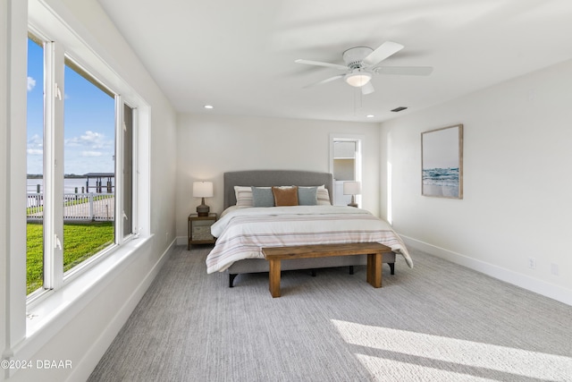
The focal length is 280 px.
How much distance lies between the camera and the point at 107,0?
1857mm

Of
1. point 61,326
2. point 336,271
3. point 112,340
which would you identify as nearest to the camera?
point 61,326

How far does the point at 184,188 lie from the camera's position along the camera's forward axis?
5.09 meters

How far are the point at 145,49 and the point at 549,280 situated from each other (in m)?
4.60

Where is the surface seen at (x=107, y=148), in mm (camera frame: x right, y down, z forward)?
(-1549, -365, 2430)

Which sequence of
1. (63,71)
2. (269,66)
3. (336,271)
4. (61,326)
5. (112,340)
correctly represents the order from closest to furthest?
(61,326) → (63,71) → (112,340) → (269,66) → (336,271)

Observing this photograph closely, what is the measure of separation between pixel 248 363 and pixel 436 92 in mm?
3867

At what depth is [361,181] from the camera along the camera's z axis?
5.86 metres

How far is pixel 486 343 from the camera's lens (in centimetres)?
202

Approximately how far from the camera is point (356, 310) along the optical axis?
2537 mm

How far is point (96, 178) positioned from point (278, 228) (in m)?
1.85

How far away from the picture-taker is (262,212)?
12.4ft

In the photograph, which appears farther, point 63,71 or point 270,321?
point 270,321

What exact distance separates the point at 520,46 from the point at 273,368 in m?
3.26

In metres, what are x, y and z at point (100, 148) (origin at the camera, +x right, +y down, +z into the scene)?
(-1.52, -0.35, 2.29)

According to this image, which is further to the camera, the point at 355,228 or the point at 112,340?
the point at 355,228

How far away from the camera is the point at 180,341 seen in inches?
80.3

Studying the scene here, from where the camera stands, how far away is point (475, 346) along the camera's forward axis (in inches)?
78.2

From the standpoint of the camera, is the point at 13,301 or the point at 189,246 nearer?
the point at 13,301

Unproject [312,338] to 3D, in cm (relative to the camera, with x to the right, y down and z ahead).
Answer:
(20, 110, 209)

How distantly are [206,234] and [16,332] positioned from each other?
3.70m

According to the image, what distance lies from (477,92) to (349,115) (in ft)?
6.70

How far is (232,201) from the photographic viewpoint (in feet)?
16.8
